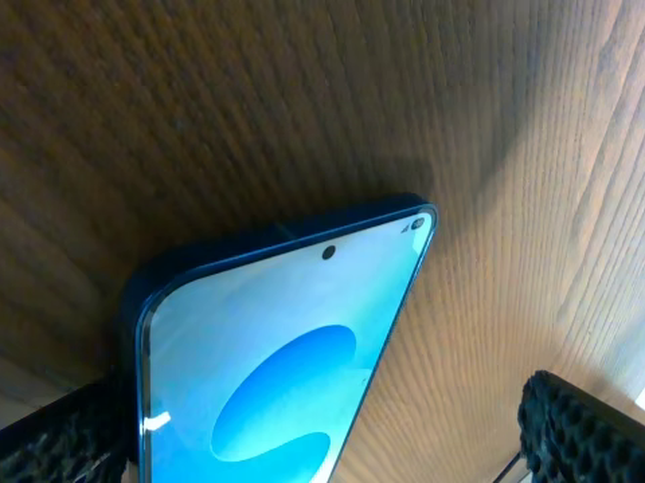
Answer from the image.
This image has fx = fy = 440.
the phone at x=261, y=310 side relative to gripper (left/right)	left
